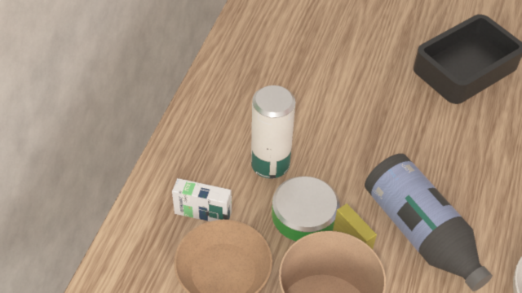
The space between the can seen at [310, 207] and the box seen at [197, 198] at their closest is 5.2 cm.
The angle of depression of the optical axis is 51°.
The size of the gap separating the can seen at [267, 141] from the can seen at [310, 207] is 2.5 cm.
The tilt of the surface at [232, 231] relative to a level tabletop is 55°.
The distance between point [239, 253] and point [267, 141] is 14.4 cm.
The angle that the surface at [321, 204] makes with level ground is 0°.
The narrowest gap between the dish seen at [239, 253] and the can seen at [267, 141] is 9.2 cm.
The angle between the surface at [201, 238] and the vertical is 36°.
